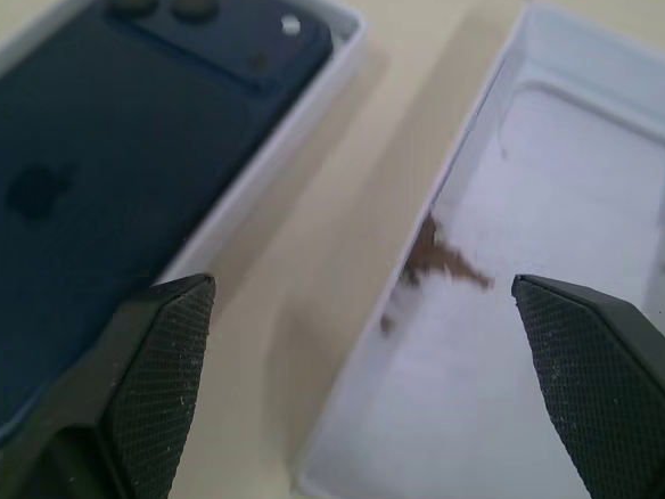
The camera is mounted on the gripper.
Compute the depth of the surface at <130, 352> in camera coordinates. approx. 64 millimetres
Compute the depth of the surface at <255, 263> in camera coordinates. approx. 156 millimetres
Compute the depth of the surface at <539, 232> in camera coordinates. approx. 173 millimetres
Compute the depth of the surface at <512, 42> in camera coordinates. approx. 205 millimetres
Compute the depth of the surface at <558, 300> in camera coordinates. approx. 85 millimetres
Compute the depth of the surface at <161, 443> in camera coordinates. approx. 69 millimetres
